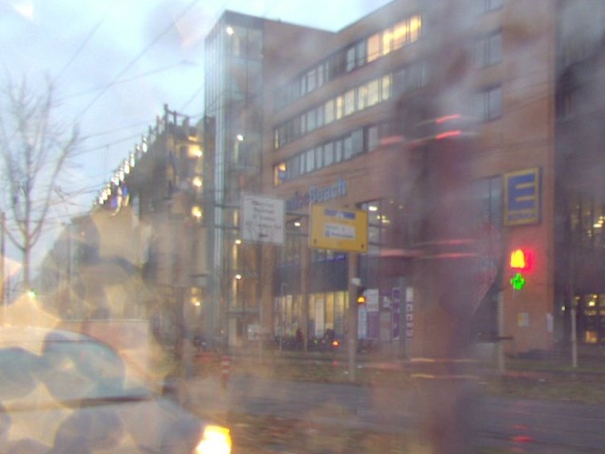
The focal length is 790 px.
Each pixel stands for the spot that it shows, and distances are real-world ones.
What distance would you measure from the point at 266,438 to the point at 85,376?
4.24m

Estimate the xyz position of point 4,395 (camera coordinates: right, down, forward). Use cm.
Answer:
(-233, 132, 662)

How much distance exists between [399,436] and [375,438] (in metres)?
0.42

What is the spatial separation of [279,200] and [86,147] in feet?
75.2

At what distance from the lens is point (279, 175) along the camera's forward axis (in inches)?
882

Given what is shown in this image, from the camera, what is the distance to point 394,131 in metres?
6.50

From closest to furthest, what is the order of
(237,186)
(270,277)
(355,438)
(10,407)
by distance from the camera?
(10,407) < (355,438) < (270,277) < (237,186)

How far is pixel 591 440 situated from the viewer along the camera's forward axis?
35.2 feet

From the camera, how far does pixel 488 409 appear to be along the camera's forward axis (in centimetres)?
565

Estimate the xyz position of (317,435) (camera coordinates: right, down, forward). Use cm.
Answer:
(22, 297, 1152)

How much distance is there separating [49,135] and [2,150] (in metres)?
0.84

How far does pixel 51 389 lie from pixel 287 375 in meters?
20.9

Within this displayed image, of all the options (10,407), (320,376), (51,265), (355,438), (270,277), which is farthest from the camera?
(51,265)

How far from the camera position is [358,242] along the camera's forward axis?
40.0m

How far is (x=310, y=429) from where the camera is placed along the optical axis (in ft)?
39.6

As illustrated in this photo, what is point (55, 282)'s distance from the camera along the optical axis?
49.2 metres

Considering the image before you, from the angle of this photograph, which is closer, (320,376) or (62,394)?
(62,394)

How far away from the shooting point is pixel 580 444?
10588 millimetres

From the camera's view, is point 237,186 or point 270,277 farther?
point 237,186

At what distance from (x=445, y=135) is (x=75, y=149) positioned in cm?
970

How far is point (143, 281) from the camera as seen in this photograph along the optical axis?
4035 centimetres

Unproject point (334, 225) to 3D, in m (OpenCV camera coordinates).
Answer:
(1.63, -0.05, 39.14)
